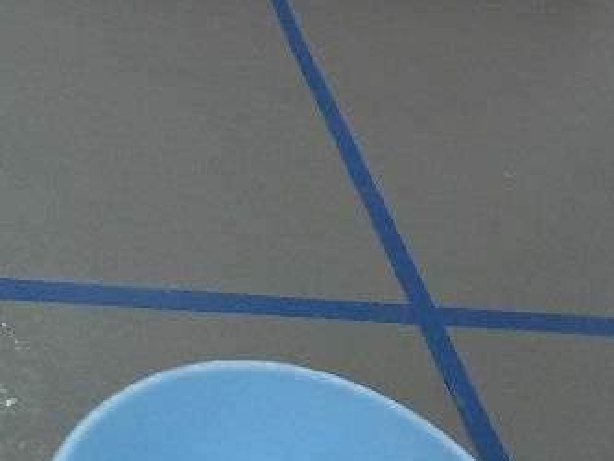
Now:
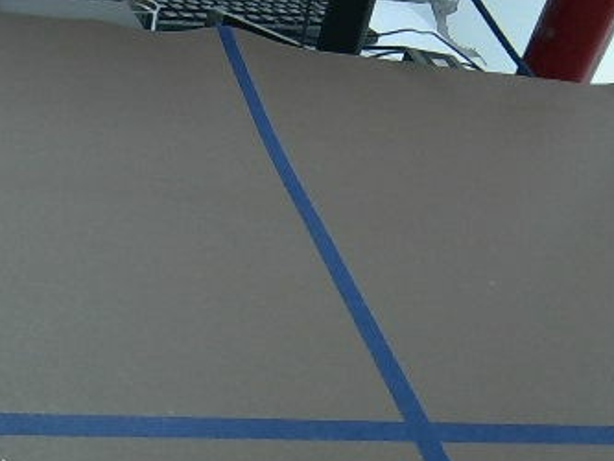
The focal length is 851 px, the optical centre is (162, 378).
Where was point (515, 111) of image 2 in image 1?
[546, 5]
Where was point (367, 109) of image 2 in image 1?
out of view
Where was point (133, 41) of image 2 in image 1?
out of view
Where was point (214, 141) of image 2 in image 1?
[230, 21]
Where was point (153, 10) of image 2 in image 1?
out of view
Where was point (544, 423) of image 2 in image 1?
[551, 312]
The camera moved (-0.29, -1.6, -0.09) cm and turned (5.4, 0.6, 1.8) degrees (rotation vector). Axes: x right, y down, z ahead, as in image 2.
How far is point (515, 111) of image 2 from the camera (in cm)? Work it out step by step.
Same point in image 1: (546, 5)
Lens distortion: small
Without the rotation = (546, 5) rotated by (-5.4, -0.6, -1.8) degrees = (512, 87)
Parallax in y = 87 − 111 = -24 px
Pixels from centre = 87 − 378 = -291 px
Depth = (focal length × move down − pixels from centre × move ahead) / parallax = (851 × (-1.6) − (-291) × (-0.09)) / (-24) = (-1361.6 − 26.19) / (-24) = -1387.79 / (-24) = 57.8 cm
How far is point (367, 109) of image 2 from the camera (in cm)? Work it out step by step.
Same point in image 1: out of view, so can't triangulate
Estimated depth ≈ 54.4 cm
